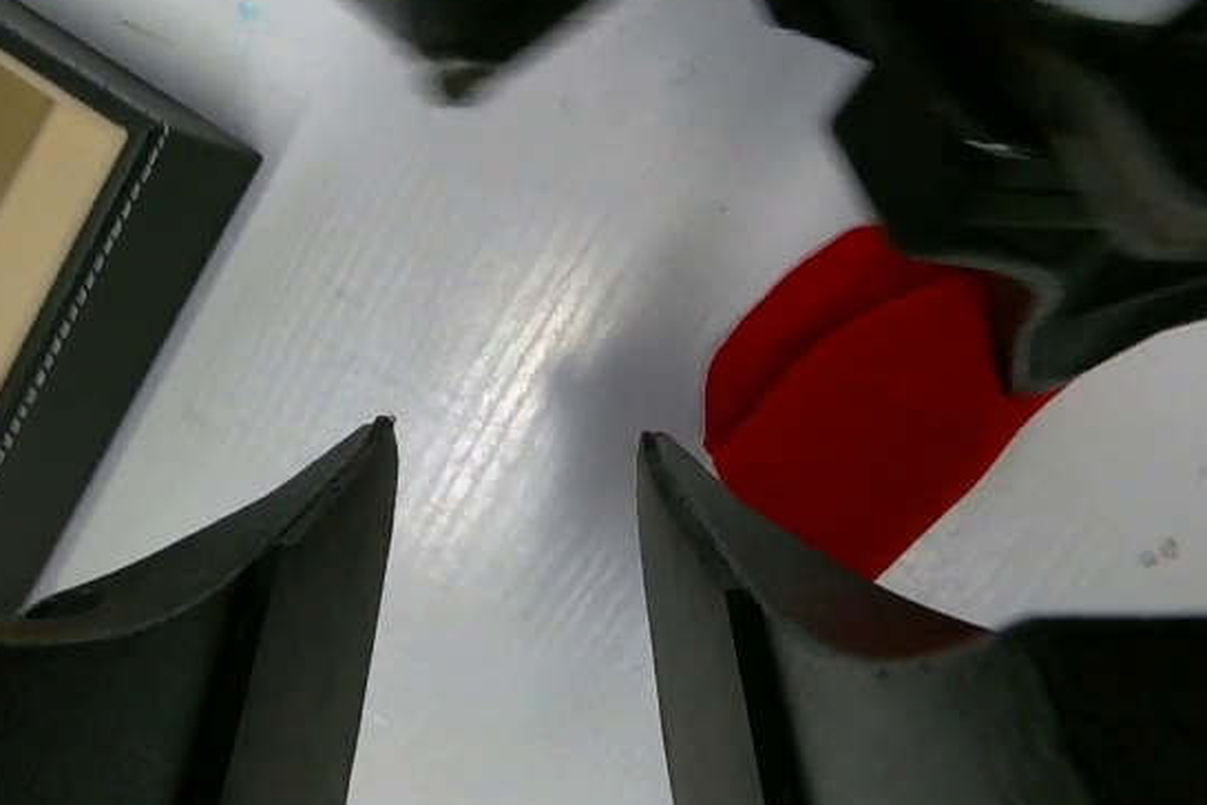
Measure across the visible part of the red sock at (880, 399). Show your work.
True size ~ 6.2 cm
Edge pixels: (765, 299), (973, 481)
Apparent size = sqrt((973 - 765)**2 + (481 - 299)**2) = 276 px
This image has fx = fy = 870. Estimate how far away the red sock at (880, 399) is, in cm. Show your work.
Depth = focal length * true size / apparent size = 870 * 6.2 / 276 = 19.5 cm
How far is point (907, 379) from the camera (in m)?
0.184
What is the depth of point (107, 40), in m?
0.243
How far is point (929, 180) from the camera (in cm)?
8.7
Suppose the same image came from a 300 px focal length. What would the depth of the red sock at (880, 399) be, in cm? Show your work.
Depth = focal length * true size / apparent size = 300 * 6.2 / 276 = 6.7 cm
